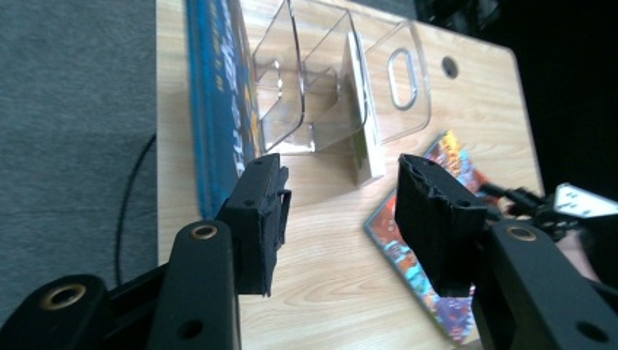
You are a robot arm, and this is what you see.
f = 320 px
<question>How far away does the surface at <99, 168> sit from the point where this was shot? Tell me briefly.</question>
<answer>Approximately 34.5 inches.</answer>
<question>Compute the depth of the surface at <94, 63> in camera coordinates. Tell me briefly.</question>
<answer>Approximately 36.0 inches.</answer>
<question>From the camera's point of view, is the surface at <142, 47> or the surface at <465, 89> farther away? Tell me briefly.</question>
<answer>Farther: the surface at <142, 47></answer>
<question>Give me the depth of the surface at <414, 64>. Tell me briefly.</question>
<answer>Around 15.4 inches.</answer>
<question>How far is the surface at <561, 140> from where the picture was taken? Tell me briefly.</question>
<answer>Somewhere near 47.6 inches.</answer>
